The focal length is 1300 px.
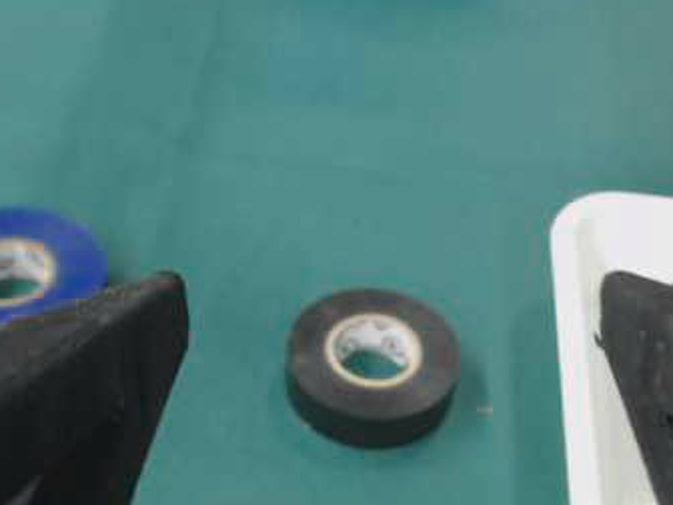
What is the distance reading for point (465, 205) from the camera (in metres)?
0.575

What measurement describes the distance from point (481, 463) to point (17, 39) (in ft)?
1.051

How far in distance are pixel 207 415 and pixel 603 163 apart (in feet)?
0.787

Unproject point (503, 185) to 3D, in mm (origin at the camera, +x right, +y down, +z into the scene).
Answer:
(76, -31, 588)

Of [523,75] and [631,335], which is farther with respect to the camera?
[523,75]

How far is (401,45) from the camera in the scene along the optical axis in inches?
26.15

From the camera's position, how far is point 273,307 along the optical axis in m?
0.519

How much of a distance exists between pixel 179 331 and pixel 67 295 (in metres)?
0.349

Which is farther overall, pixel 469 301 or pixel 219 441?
pixel 469 301

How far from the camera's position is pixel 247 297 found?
1.711 feet

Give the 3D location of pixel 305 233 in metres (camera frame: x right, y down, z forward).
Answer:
(-0.013, -0.008, 0.552)

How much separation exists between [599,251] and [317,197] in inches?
5.00

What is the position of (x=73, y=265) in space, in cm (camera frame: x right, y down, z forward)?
(-10.0, 0.5, 50.4)

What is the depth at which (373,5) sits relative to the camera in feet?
2.261

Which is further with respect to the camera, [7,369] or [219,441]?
[219,441]

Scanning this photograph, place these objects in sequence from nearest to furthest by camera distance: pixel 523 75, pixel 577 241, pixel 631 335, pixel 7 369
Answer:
pixel 7 369 < pixel 631 335 < pixel 577 241 < pixel 523 75

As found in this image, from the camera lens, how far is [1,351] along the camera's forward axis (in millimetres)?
118

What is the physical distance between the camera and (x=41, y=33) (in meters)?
0.642

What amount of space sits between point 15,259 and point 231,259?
0.279 ft

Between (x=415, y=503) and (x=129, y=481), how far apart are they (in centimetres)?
32.9

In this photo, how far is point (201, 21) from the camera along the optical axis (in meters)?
0.662

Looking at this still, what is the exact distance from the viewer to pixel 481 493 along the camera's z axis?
459 millimetres

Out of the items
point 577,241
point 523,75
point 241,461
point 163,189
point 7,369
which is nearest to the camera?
point 7,369
